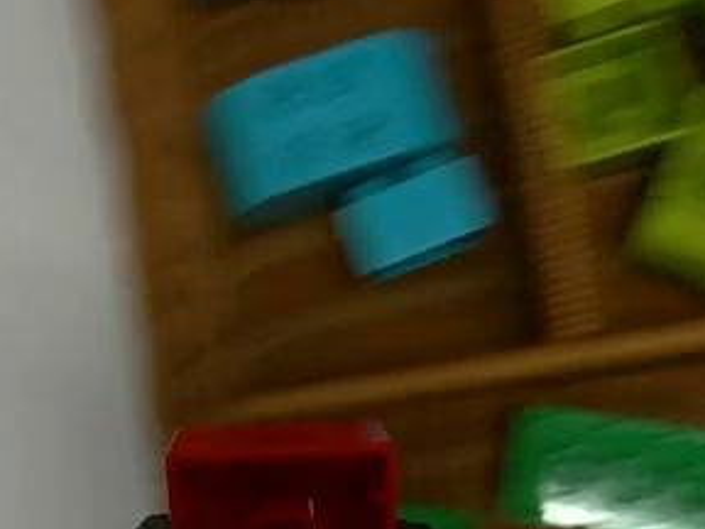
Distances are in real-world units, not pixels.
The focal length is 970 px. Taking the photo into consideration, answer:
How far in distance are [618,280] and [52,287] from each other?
0.17 m

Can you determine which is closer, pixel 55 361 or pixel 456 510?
pixel 456 510

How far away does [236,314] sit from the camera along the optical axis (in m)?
0.29

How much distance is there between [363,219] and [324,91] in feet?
0.11

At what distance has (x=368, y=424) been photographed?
136mm

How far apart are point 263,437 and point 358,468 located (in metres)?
0.01

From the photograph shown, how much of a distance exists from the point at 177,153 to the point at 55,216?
67mm

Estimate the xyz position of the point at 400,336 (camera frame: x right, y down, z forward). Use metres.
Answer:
(0.014, 0.022, 0.284)

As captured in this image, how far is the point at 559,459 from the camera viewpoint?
0.26m

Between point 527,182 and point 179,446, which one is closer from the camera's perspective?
point 179,446

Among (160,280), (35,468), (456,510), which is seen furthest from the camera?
(35,468)

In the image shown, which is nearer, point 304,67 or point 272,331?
point 304,67

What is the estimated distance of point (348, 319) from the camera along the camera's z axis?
0.941ft

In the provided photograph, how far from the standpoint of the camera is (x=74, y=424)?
0.974ft

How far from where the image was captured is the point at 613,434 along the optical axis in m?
0.26

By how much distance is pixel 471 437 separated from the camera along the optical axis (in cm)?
27.5

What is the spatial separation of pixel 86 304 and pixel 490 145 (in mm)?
133

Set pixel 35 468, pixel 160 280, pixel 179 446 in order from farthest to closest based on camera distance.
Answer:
1. pixel 35 468
2. pixel 160 280
3. pixel 179 446

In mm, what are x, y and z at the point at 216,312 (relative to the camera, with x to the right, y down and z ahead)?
(-38, 14, 269)

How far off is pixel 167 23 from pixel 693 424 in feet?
0.60

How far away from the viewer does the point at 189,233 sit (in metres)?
0.27

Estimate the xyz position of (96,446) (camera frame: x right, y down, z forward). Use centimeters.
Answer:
(-8.0, 5.7, 29.4)

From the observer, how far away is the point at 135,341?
0.984 feet
